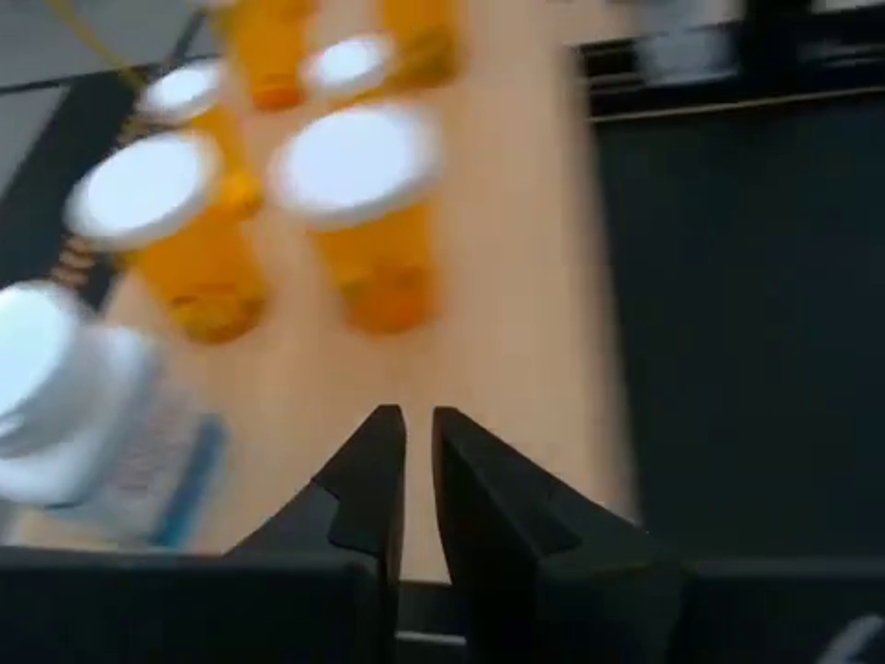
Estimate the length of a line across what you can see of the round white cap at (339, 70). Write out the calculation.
Real span ≈ 3.1 cm
Endpoints: (306, 81), (392, 53)
Span in pixels = √((392 − 306)² + (81 − 53)²) = 90 px
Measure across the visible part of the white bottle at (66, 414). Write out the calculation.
Real span ≈ 4.5 cm
Endpoints: (22, 503), (111, 325)
Span in pixels = √((111 − 22)² + (503 − 325)²) = 199 px
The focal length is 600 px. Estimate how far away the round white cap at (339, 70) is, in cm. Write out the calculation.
Distance = focal length × real span / span in pixels = 600 × 3.1 / 90 = 20.7 cm
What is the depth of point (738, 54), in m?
0.434
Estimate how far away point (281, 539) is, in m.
0.062
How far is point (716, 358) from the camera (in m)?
0.328
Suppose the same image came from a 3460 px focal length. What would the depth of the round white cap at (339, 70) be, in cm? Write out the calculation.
Distance = focal length × real span / span in pixels = 3460 × 3.1 / 90 = 119.2 cm
